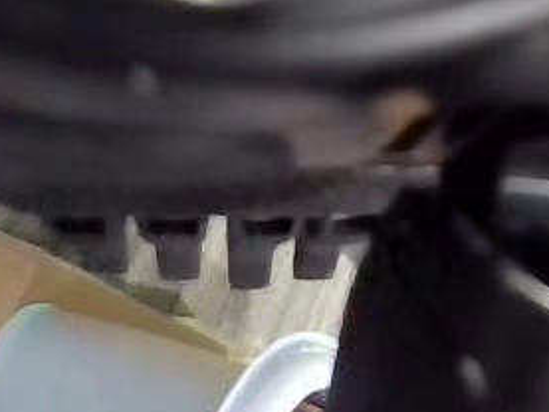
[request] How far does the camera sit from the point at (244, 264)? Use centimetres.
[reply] 12.5cm
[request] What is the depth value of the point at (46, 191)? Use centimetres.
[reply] 6.4cm
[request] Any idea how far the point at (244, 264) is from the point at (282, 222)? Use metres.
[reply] 0.027m
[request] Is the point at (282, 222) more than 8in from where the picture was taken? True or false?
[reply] false
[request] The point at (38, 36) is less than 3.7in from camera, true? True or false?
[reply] true
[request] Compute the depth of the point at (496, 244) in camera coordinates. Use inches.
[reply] 2.1in
